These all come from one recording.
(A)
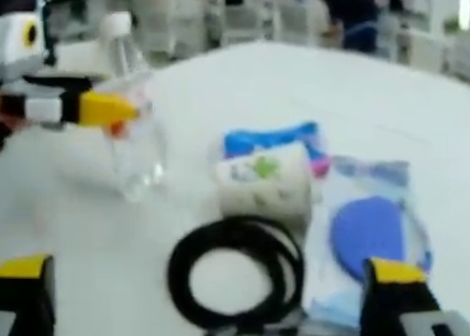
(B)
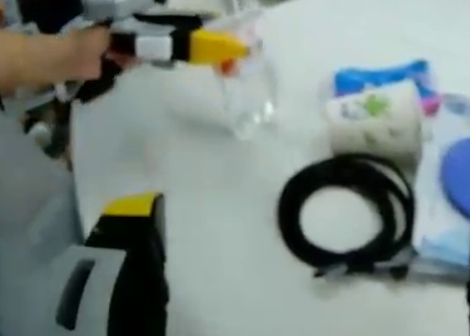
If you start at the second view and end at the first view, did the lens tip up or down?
up
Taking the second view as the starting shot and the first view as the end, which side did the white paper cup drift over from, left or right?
right
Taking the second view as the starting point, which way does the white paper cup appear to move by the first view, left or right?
left
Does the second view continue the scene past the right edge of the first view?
no
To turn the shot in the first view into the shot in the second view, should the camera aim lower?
yes
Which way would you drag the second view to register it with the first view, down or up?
down
